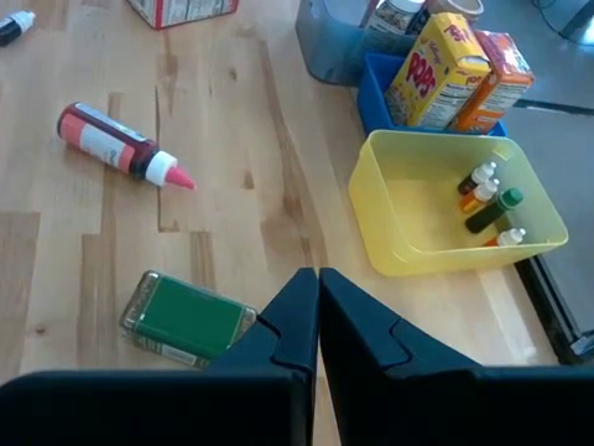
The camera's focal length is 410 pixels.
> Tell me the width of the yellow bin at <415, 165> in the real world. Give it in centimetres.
Probably around 13.3 centimetres.
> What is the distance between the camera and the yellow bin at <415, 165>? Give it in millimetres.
Around 422 millimetres.
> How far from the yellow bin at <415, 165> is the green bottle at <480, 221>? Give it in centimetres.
I get 8.9 centimetres.
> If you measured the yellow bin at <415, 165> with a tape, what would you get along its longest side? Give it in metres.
Roughly 0.189 metres.
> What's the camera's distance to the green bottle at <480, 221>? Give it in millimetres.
I'd say 418 millimetres.
